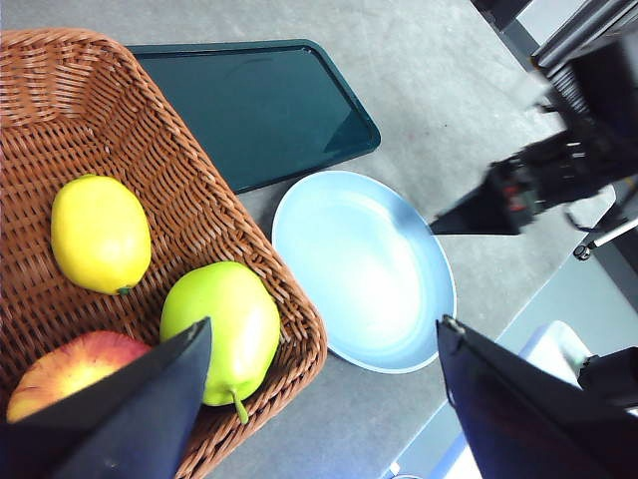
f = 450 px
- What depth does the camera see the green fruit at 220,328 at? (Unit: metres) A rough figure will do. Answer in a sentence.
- The green fruit at 220,328 appears at a camera distance of 0.25 m.
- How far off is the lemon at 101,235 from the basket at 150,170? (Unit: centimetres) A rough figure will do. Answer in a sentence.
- The segment joining the basket at 150,170 and the lemon at 101,235 has a length of 9 cm.
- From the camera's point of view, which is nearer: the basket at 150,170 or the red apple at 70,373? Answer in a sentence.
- Between the red apple at 70,373 and the basket at 150,170, the nearer to the camera turns out to be the red apple.
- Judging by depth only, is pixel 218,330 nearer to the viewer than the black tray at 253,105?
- yep
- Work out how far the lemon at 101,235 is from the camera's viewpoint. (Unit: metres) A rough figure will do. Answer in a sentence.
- The z-distance from the camera to the lemon at 101,235 is 0.26 m.
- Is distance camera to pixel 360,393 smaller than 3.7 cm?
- nope
